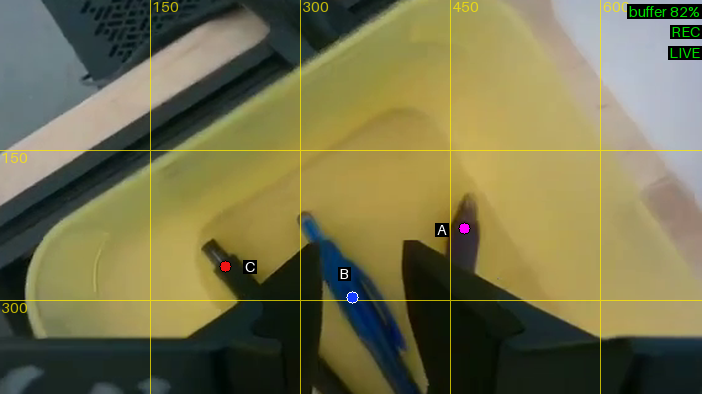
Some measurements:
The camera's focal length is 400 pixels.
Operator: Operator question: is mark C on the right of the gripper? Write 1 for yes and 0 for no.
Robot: 0
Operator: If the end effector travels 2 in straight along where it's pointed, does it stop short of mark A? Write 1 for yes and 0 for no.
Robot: 0
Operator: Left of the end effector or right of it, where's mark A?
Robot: right
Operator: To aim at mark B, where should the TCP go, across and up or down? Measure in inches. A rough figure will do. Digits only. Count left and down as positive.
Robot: (0, 1)
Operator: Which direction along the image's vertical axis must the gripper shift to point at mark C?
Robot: down
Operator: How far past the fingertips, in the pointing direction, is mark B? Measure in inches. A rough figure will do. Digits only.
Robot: 1
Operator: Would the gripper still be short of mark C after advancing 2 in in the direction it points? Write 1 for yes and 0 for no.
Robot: 0
